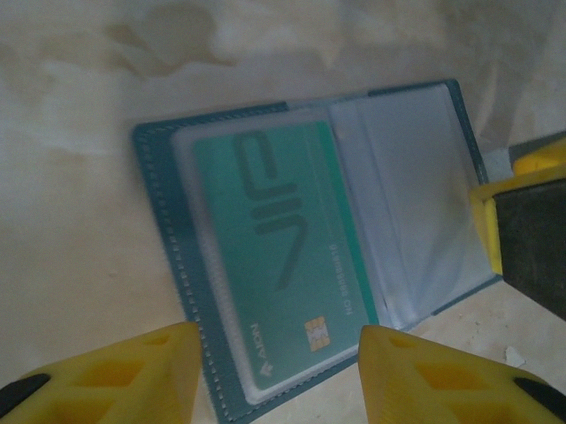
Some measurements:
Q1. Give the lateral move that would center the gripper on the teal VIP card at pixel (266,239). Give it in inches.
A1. 0.2in to the left, roughly.

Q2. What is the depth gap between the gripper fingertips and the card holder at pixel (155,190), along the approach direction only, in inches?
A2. I'd say 1.3in.

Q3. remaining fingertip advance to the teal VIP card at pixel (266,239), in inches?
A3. 1.4in along the approach axis.

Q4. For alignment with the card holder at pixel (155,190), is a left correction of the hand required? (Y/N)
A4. Y

